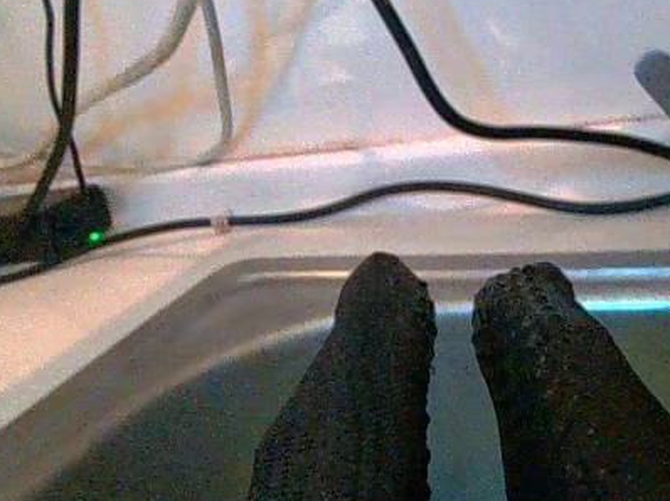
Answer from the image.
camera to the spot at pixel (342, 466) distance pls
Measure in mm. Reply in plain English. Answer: In camera coordinates, the spot at pixel (342, 466) has a depth of 64 millimeters.
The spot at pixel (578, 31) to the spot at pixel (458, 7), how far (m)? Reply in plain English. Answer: Measured in 3D, the distance from the spot at pixel (578, 31) to the spot at pixel (458, 7) is 0.059 meters.
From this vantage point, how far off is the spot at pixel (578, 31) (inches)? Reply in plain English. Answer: The spot at pixel (578, 31) sits 11.8 inches from the camera.
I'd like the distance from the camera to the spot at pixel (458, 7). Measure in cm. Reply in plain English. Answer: The spot at pixel (458, 7) appears at a camera distance of 32.1 centimeters.
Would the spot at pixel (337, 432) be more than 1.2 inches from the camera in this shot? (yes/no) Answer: Yes
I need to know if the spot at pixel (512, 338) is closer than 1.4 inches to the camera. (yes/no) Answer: No
